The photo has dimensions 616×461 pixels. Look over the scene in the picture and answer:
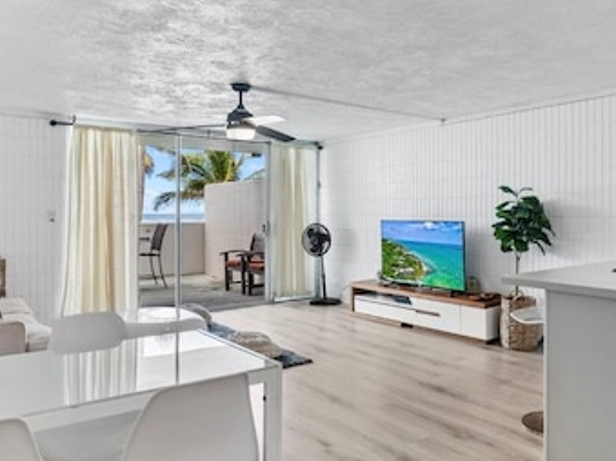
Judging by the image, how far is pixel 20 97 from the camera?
5159mm

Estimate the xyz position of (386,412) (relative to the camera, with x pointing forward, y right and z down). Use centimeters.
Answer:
(350, 50, 113)

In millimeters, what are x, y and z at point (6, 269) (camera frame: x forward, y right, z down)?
(5921, -2909, 370)

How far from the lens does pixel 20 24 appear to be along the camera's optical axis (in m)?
3.16

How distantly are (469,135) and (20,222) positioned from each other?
463 centimetres

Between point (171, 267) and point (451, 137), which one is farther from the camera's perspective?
point (171, 267)

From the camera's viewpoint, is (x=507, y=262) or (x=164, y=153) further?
(x=164, y=153)

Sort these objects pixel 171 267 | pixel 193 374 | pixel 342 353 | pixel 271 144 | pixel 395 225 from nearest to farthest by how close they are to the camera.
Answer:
pixel 193 374, pixel 342 353, pixel 395 225, pixel 271 144, pixel 171 267

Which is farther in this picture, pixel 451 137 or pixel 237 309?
pixel 237 309

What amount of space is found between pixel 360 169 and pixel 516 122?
7.99ft

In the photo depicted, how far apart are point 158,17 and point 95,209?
385cm

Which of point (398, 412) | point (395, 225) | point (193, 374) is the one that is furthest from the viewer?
point (395, 225)

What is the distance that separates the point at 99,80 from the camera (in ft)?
14.4

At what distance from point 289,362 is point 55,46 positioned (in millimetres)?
2827

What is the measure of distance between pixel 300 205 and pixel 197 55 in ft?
14.1

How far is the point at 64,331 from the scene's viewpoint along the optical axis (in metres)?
2.57

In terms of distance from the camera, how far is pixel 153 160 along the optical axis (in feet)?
23.3

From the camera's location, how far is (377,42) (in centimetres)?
326

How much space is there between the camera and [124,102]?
205 inches

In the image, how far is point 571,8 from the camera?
262 cm

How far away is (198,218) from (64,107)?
3635 mm

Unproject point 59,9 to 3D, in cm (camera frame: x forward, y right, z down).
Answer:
(290, -121, -109)

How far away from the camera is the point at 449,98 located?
15.7ft
